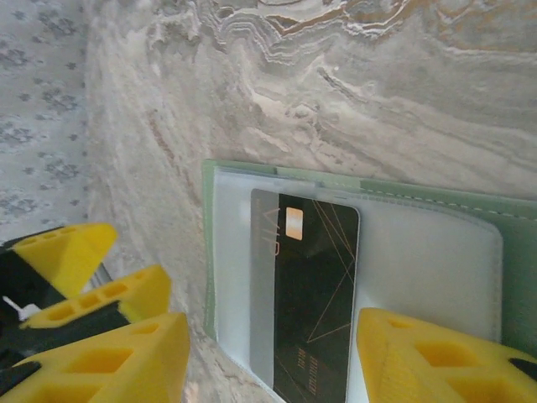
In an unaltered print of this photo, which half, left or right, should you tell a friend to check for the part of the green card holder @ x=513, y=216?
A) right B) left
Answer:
A
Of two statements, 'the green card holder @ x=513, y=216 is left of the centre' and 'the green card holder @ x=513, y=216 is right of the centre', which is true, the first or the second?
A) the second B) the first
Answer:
A
